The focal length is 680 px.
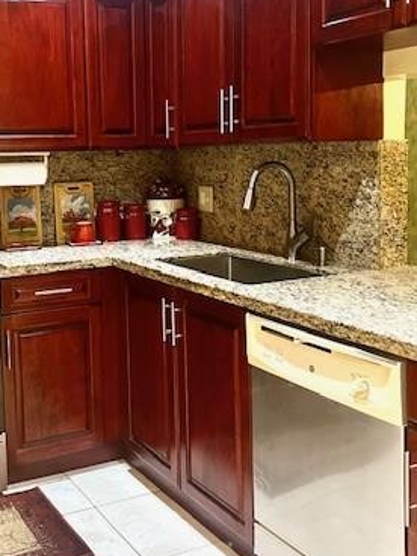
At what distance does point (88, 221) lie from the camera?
335cm

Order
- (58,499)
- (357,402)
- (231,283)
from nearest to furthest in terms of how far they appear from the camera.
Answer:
(357,402) → (231,283) → (58,499)

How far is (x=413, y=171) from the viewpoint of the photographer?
2.49m

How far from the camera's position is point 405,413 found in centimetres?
166

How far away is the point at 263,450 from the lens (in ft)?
7.05

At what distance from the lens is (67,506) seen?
272 cm

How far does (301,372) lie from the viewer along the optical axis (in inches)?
76.1

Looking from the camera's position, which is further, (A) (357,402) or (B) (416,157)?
(B) (416,157)

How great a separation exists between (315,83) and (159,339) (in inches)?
44.5

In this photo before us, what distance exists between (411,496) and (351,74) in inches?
53.2

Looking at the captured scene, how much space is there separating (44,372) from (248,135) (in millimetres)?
1280

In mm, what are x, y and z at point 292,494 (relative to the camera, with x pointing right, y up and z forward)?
(237, -618, 2055)

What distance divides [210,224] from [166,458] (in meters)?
1.15

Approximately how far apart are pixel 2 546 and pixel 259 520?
3.03 feet

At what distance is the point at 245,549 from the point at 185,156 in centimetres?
191

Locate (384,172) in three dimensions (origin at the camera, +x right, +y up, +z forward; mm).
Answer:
(616, 372, 2417)

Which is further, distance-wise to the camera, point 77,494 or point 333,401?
point 77,494

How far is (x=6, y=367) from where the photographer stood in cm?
274

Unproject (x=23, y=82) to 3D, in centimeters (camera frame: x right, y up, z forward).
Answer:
(-81, 85, 285)

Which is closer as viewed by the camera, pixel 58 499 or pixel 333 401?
pixel 333 401

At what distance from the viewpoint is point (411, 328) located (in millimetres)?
1694

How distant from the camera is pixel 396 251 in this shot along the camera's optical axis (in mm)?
2490

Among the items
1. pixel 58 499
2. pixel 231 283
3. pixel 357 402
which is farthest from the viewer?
pixel 58 499
